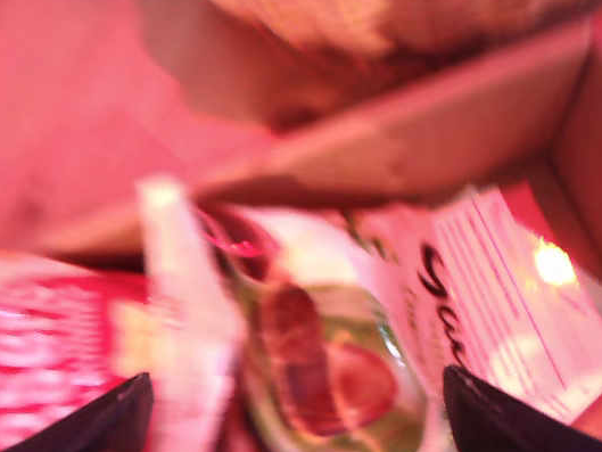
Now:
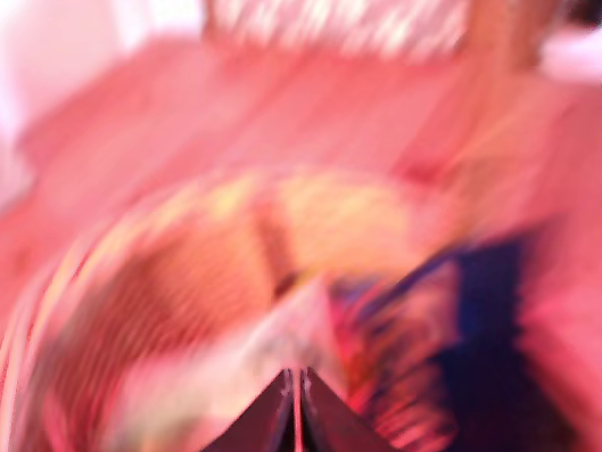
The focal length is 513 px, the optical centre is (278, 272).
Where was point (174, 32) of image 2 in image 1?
out of view
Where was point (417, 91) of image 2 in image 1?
out of view
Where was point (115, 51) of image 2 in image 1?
out of view
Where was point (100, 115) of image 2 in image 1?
out of view
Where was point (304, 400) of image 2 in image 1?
on the gripper
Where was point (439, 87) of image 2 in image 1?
out of view
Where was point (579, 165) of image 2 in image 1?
out of view
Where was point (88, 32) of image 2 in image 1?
out of view
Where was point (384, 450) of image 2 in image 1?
on the gripper
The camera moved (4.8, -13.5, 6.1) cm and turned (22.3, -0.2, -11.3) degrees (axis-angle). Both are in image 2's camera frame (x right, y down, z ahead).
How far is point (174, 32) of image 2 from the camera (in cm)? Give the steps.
In image 1: out of view, so can't triangulate
Depth ~ 64.0 cm
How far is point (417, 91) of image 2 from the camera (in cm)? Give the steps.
In image 1: out of view, so can't triangulate
Depth ~ 44.8 cm
